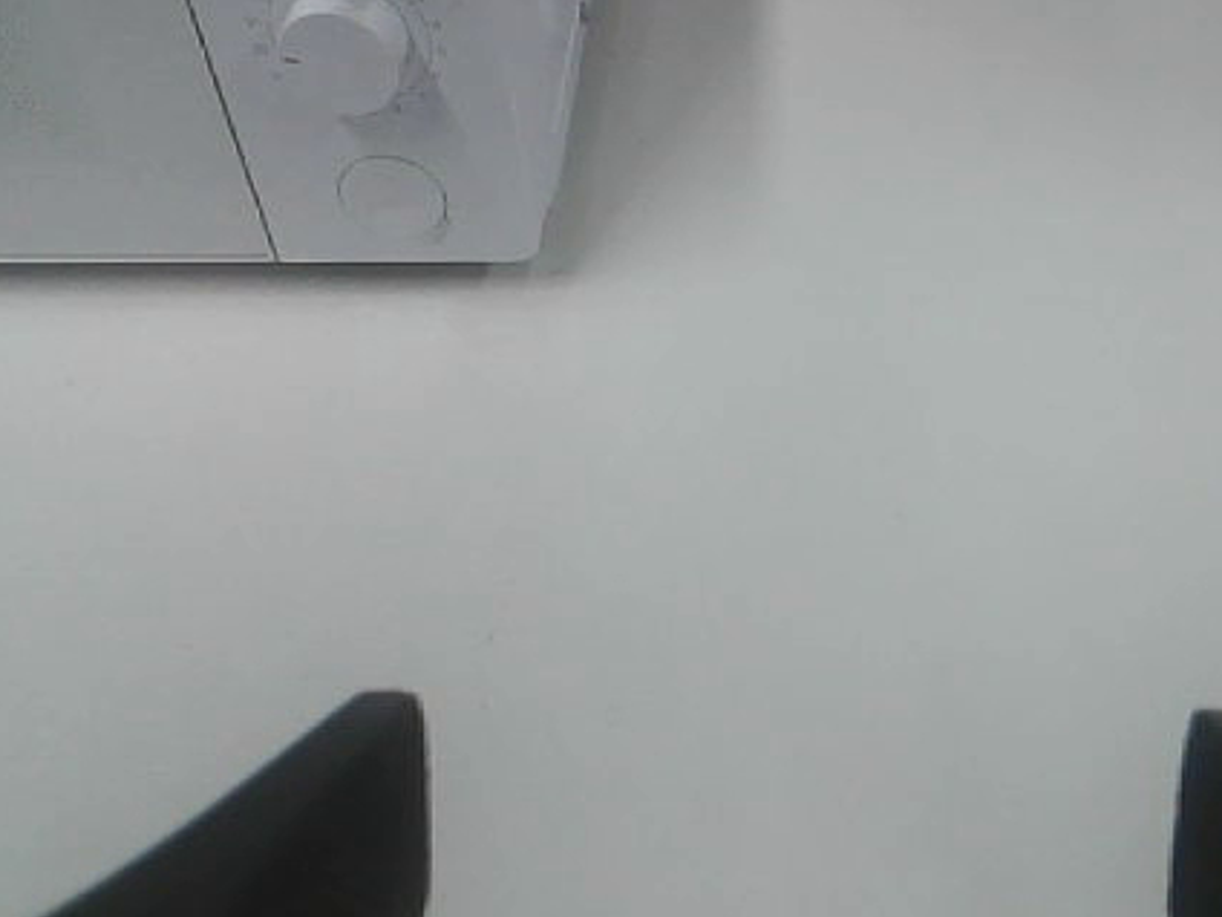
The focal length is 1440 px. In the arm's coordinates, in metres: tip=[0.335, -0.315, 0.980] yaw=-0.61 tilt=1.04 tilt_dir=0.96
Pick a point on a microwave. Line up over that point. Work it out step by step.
Microwave: pixel (329, 47)
Where the gripper would land: below the image
Error right in the image ≈ -0.139 m
Error up in the image ≈ 0.312 m
Image right, in the arm's axes = (cos(yaw), sin(yaw)) = (cos(-0.61), sin(-0.61)) = (0.820, -0.573)
Image up, in the arm's axes = (-sin(yaw), cos(yaw)) = (0.573, 0.820)
Move = error right × image right + error up × image up = -0.139 × (0.820, -0.573) + 0.312 × (0.573, 0.820) = (0.065, 0.335) m
Target = tip + move = (0.335, -0.315) + (0.065, 0.335) = (0.400, 0.020) m
Length of the move = √(0.065² + 0.335²) = 0.341 m
Lined up to begin with (within 0.02 m)? 0.341 ≥ 0.02, so no
